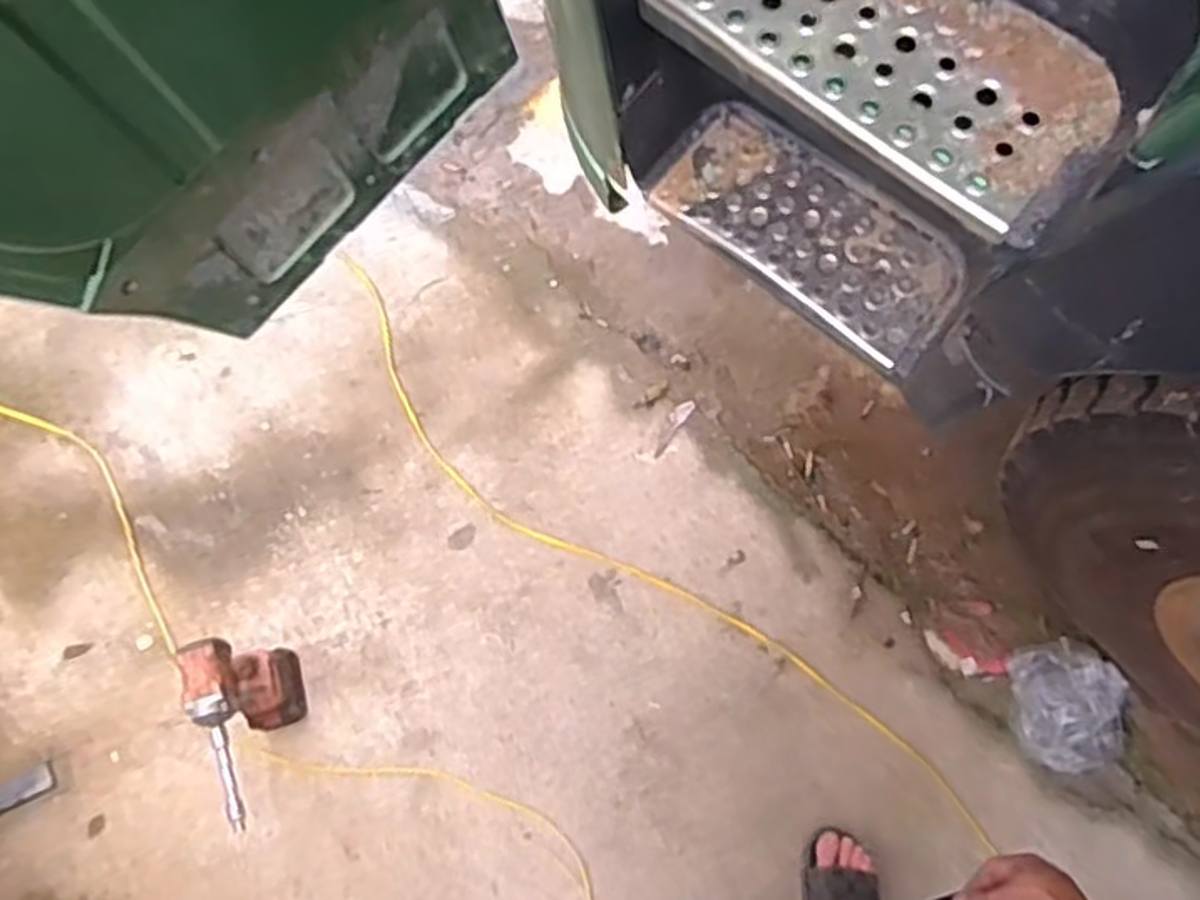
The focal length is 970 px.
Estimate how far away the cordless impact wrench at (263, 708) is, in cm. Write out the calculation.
Edges: (205, 637), (240, 831)
Actual span across the line of sight ~ 28.9 cm
Apparent span = sqrt((240 - 205)**2 + (831 - 637)**2) = 197 px
Distance from the camera = focal length * actual span / apparent span = 970 * 28.9 / 197 = 142.3 cm
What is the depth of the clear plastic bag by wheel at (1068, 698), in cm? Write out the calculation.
Edges: (1067, 638), (1067, 774)
Actual span across the line of sight ~ 23.0 cm
Apparent span = 774 - 638 = 136 px
Distance from the camera = focal length * actual span / apparent span = 970 * 23.0 / 136 = 164.0 cm
